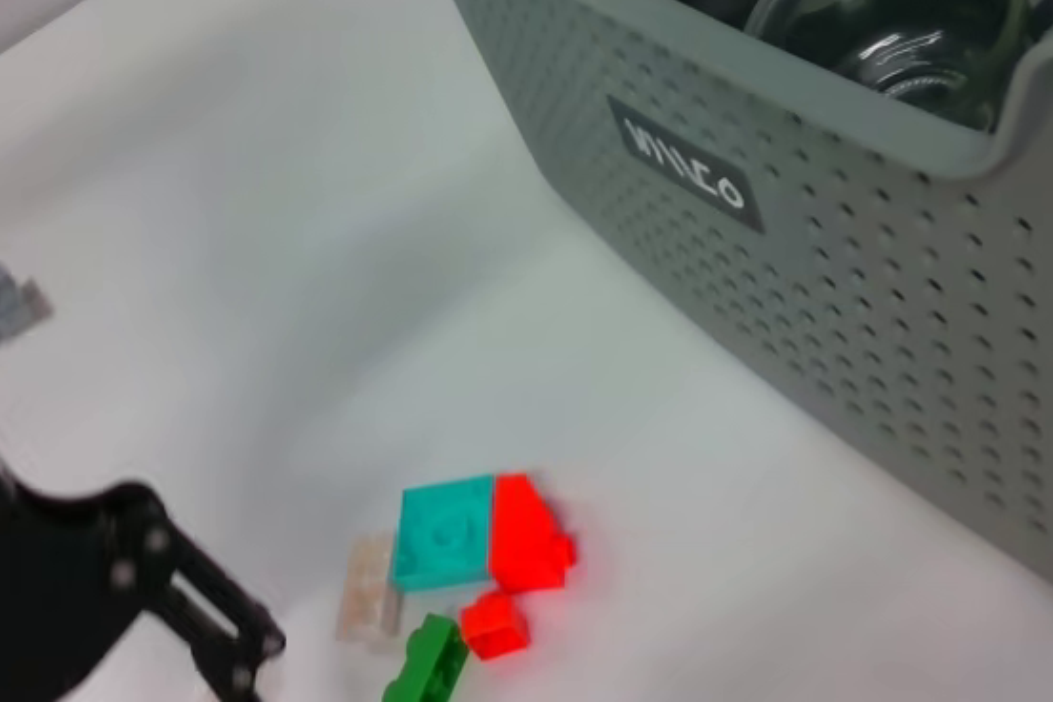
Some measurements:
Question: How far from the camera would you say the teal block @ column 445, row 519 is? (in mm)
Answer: 352

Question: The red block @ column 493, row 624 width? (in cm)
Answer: 1.7

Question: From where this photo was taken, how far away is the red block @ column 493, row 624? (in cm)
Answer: 32.0

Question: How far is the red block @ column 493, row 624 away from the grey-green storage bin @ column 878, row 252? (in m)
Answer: 0.155

